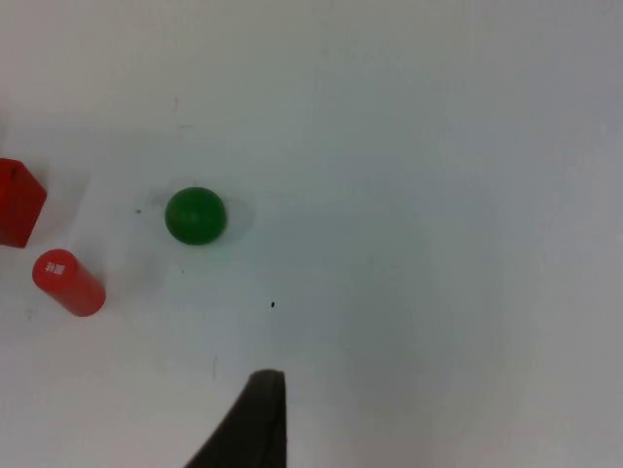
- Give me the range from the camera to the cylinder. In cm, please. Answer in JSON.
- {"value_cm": 38.4}
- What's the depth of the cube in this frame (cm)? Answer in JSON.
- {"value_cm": 43.9}
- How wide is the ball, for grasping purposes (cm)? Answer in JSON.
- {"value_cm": 4.5}
